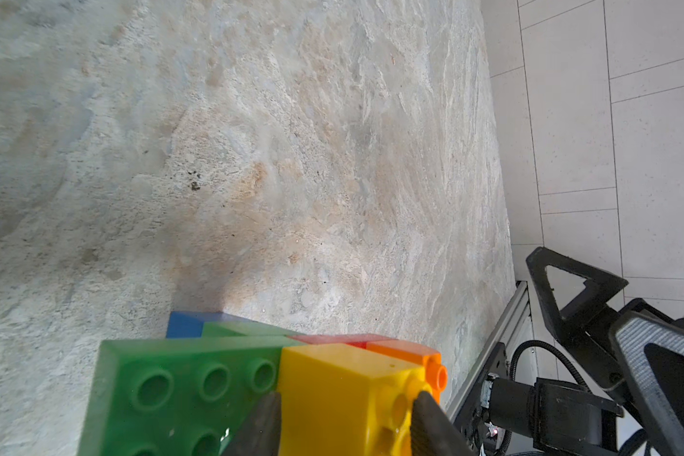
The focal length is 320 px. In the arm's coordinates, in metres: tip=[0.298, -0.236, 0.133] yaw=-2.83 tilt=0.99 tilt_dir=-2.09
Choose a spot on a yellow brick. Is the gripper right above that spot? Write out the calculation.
Yellow brick: pixel (348, 391)
Spot straight below the gripper: (346, 403)
Error right in the image ≈ -0.012 m
Error up in the image ≈ 0.008 m
Image right, in the arm's axes = (cos(yaw), sin(yaw)) = (cos(-2.83), sin(-2.83)) = (-0.952, -0.307)
Image up, in the arm's axes = (-sin(yaw), cos(yaw)) = (0.307, -0.952)
Move = error right * image right + error up * image up = -0.012 * (-0.952, -0.307) + 0.008 * (0.307, -0.952) = (0.014, -0.004) m
Target = tip + move = (0.298, -0.236) + (0.014, -0.004) = (0.312, -0.240) m
Distance to move = sqrt(0.014^2 + (-0.004)^2) = 0.015 m
Lined up (within 0.02 m)? 0.015 < 0.02, so yes
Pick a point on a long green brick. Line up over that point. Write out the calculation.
Long green brick: pixel (174, 393)
Spot straight below the gripper: (346, 403)
Error right in the image ≈ -0.041 m
Error up in the image ≈ 0.008 m
Image right, in the arm's axes = (cos(yaw), sin(yaw)) = (cos(-2.83), sin(-2.83)) = (-0.952, -0.307)
Image up, in the arm's axes = (-sin(yaw), cos(yaw)) = (0.307, -0.952)
Move = error right * image right + error up * image up = -0.041 * (-0.952, -0.307) + 0.008 * (0.307, -0.952) = (0.041, 0.005) m
Target = tip + move = (0.298, -0.236) + (0.041, 0.005) = (0.339, -0.231) m
Distance to move = sqrt(0.041^2 + 0.005^2) = 0.041 m
Lined up before the move (within 0.02 m)? 0.041 >= 0.02, so no
